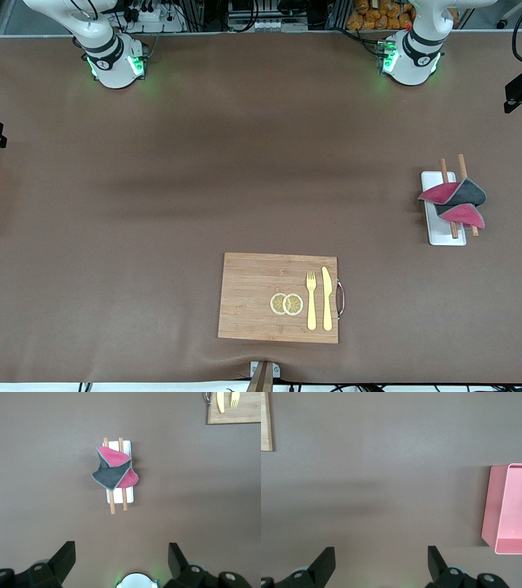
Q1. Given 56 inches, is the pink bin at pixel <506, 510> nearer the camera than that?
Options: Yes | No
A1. Yes

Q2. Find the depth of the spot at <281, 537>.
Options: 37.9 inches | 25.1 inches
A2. 25.1 inches

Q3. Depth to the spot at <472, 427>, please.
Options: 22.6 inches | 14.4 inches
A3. 22.6 inches

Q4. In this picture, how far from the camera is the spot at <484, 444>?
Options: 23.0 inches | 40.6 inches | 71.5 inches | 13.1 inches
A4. 23.0 inches

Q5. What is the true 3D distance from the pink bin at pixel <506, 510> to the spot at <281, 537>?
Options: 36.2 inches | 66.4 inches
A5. 36.2 inches

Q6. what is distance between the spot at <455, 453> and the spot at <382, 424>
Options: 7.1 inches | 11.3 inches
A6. 11.3 inches

